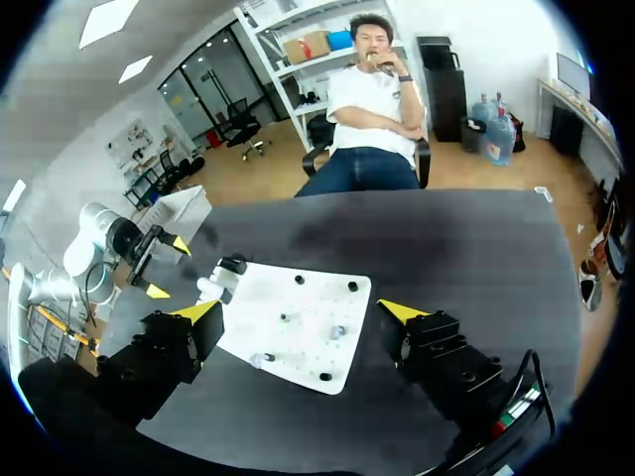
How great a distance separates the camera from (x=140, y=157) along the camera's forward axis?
324.1cm

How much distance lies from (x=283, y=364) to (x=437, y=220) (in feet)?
1.00

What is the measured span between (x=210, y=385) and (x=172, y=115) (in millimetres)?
5483

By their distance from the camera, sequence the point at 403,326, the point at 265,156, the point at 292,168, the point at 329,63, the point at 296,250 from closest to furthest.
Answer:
the point at 403,326
the point at 296,250
the point at 329,63
the point at 292,168
the point at 265,156

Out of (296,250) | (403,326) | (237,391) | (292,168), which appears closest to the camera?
(403,326)

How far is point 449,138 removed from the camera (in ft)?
4.90

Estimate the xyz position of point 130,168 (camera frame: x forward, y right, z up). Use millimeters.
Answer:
(3063, -3618, 1304)

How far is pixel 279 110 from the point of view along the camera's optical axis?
350.7 cm

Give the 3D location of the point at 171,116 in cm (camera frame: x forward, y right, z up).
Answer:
(366.7, -318.5, 271.8)

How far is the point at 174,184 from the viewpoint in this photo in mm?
2911

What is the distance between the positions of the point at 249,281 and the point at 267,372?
6.19 inches

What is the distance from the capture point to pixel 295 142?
2.69 metres

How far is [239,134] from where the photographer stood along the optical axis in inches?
104.60

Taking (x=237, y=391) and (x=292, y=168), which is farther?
(x=292, y=168)

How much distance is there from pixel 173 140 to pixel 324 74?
159.05 inches

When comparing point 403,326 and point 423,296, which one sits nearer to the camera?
point 403,326

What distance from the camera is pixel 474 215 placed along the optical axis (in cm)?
25.7

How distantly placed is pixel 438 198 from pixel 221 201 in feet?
7.92

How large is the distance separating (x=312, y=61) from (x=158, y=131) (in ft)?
13.74

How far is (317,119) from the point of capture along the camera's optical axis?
1821 mm

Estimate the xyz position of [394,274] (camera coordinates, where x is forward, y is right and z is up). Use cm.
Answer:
(26.1, 11.9, -5.8)

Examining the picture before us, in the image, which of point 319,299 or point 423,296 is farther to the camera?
point 319,299

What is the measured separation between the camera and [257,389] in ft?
0.71
